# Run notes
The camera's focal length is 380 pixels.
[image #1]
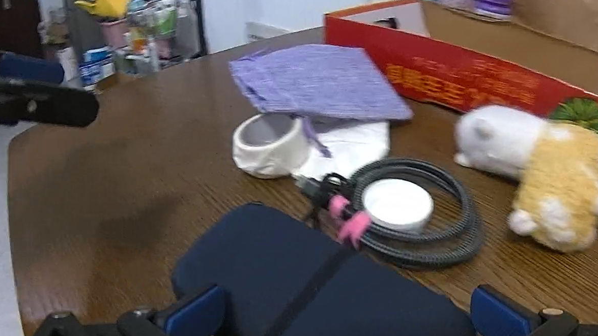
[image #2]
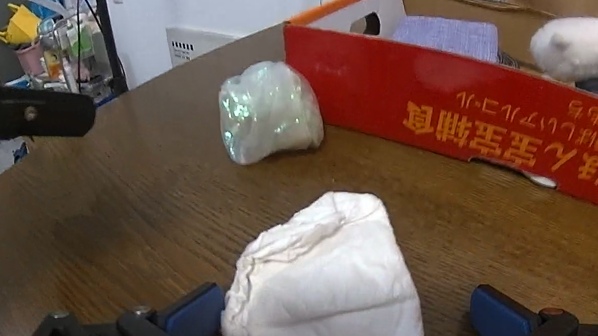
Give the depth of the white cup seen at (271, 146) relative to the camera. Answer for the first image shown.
24.8cm
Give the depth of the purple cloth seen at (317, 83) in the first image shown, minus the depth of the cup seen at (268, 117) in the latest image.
10.6cm
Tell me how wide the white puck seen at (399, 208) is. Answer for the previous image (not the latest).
4.3cm
